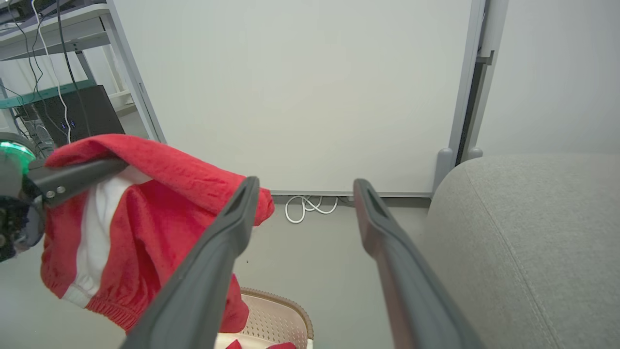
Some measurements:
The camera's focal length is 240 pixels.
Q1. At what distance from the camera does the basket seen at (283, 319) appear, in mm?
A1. 447 millimeters

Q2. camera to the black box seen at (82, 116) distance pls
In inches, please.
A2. 62.1 inches

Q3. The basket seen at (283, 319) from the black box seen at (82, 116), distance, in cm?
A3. 200.8 centimeters

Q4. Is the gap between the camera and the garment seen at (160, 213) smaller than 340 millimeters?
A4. yes

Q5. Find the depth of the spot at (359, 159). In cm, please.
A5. 76.4 centimeters

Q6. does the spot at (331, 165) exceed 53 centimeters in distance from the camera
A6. yes

